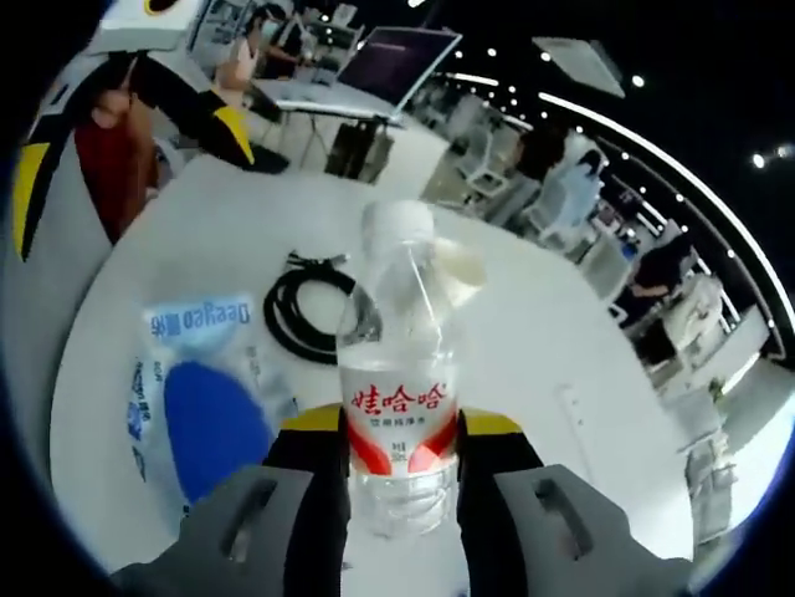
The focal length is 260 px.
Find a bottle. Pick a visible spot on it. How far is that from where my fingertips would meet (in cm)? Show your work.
Where the fingertips would meet: pixel (424, 401), depth ~ 12.8 cm
Bottle: pixel (399, 355), depth ~ 8.8 cm
Ahead = object depth - fingertip depth = 8.8 - 12.8 = -4.0 cm
Right of the fingertips ~ -1.2 cm
Down from the fingertips ~ -3.4 cm
Straight-line distance = sqrt(ahead**2 + right**2 + down**2) = sqrt((-4.0)**2 + (-1.2)**2 + (-3.4)**2) = 5.4 cm
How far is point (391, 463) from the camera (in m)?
0.085
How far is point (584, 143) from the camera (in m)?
2.161
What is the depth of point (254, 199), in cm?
31.4
